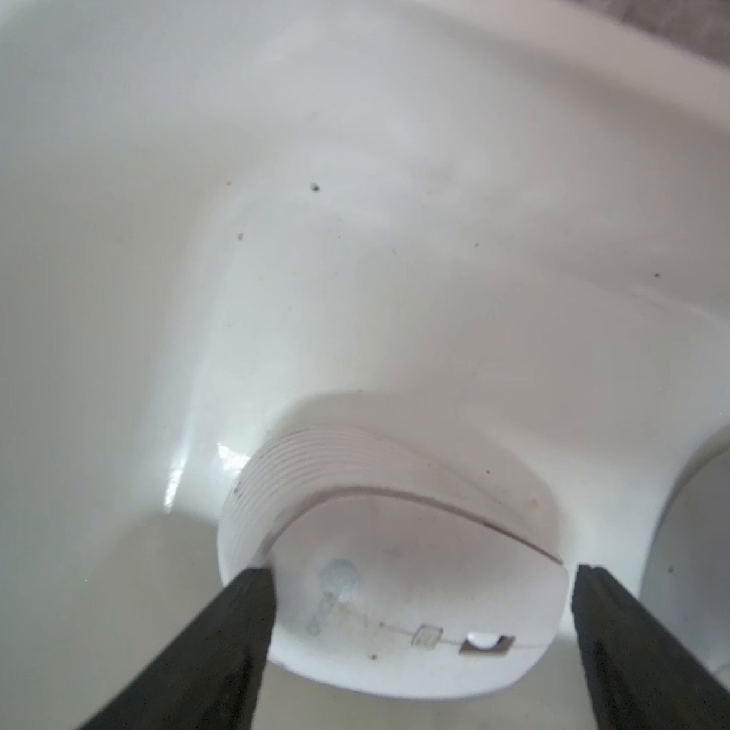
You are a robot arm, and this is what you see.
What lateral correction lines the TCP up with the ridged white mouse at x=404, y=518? left by 6 millimetres
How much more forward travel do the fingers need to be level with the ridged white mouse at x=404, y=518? 12 millimetres
